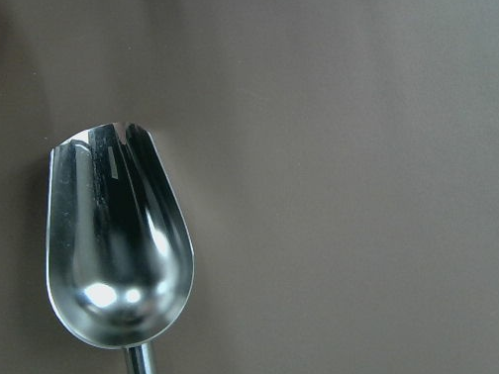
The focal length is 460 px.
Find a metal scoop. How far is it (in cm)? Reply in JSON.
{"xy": [120, 254], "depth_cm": 31.4}
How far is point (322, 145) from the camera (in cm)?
33.3
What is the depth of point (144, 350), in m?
0.295
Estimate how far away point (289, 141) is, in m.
0.333
